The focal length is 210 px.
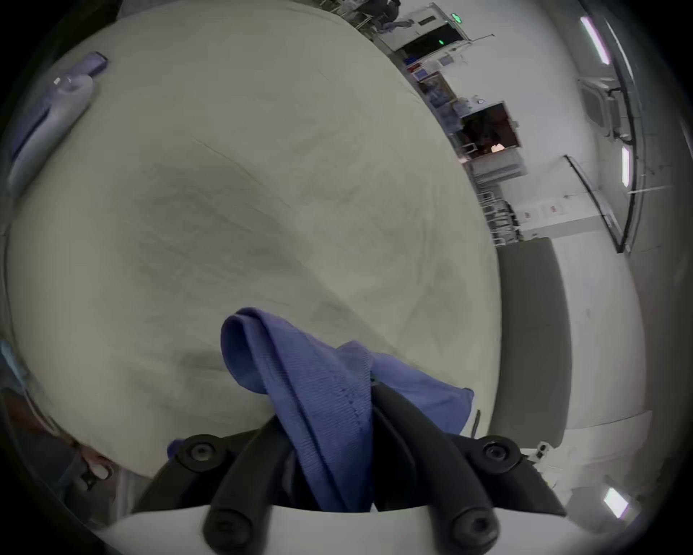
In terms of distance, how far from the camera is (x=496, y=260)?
1.289 m

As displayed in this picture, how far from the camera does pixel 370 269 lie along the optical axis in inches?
10.64

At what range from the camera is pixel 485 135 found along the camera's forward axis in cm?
479.6

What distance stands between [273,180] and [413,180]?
346 millimetres

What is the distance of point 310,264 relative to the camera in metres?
0.206

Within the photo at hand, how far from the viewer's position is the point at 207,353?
0.126m

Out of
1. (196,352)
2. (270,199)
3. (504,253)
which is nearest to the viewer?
(196,352)

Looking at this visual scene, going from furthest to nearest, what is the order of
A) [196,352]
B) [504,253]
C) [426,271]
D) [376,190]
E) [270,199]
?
[504,253]
[426,271]
[376,190]
[270,199]
[196,352]

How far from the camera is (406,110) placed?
54.3 centimetres

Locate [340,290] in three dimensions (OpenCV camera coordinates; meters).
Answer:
(-0.007, 0.014, 0.230)

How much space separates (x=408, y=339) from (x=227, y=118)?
0.387 metres

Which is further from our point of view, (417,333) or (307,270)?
(417,333)

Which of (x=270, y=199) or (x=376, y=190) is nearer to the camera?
(x=270, y=199)

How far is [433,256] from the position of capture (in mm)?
417

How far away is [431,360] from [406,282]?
169 mm

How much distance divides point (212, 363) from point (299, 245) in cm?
13.4

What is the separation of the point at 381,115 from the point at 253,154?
38.3 centimetres

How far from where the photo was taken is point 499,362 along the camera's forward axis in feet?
3.184

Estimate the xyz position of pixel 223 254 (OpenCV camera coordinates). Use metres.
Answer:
(-0.101, -0.019, 0.147)

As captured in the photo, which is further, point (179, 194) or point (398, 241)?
point (398, 241)

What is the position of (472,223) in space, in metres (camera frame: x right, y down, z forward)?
(0.579, -0.250, 0.816)

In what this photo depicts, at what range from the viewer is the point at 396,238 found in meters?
0.325

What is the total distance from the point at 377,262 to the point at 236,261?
0.185 metres
